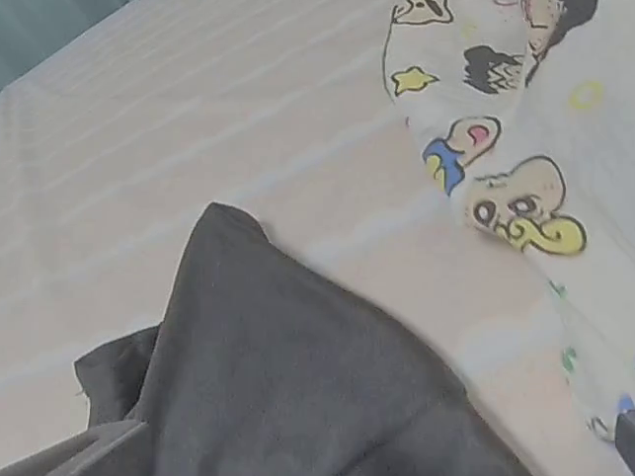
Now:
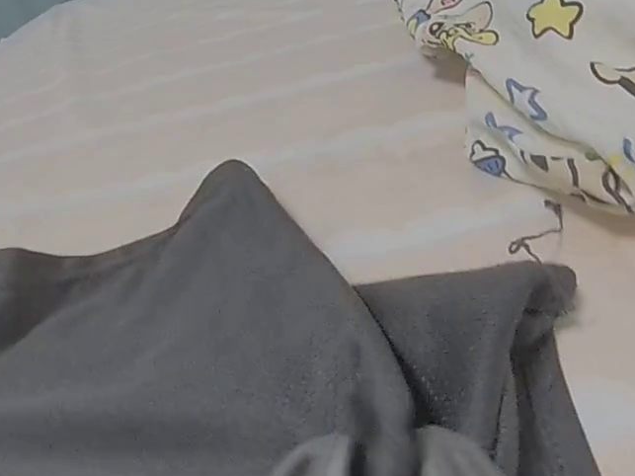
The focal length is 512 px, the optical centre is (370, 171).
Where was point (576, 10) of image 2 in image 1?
out of view
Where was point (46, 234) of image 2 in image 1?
out of view
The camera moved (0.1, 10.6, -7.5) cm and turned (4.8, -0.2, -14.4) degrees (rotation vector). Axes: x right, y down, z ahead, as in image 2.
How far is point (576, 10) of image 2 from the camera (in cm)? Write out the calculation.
Same point in image 1: out of view, so can't triangulate
Estimated depth ≈ 18.3 cm
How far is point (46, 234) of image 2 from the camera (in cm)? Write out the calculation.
Same point in image 1: out of view, so can't triangulate
Estimated depth ≈ 24.2 cm
